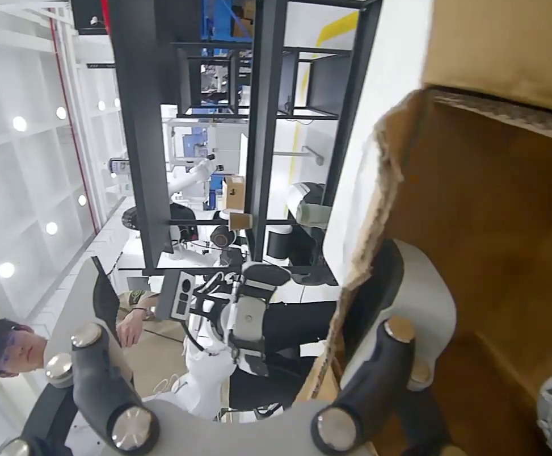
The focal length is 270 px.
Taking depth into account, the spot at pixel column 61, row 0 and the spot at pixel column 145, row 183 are 329.8cm apart.
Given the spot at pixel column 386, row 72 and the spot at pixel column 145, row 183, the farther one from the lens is the spot at pixel column 145, row 183.
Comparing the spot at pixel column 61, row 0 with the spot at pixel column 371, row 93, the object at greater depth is the spot at pixel column 61, row 0.
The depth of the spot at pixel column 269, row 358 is 85.6cm.
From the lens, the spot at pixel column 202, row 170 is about 150.4cm away.
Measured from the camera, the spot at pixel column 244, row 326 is 34.5cm away.
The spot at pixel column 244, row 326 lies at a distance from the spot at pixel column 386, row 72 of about 43.8cm.
